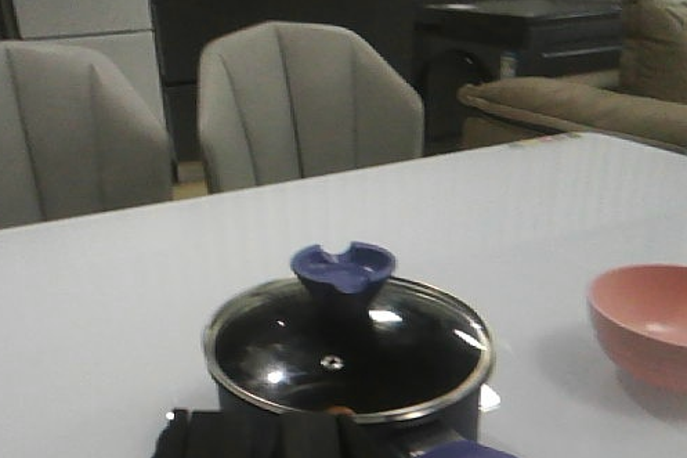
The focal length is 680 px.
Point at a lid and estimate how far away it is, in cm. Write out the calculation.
Location: (401, 356)
Endpoints: (205, 333), (491, 361)
Apparent size = sqrt((491 - 205)^2 + (361 - 333)^2) = 287 px
Physical size ≈ 17.0 cm
Depth = focal length * physical size / apparent size = 680 * 17.0 / 287 = 40.3 cm
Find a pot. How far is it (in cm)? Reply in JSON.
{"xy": [426, 367], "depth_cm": 36.8}
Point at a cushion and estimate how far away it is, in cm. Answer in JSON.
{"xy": [680, 39], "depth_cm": 169.7}
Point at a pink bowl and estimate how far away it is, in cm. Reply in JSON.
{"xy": [650, 309], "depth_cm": 52.9}
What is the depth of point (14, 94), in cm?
129.1
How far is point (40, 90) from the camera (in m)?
1.293
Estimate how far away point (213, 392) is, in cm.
51.9
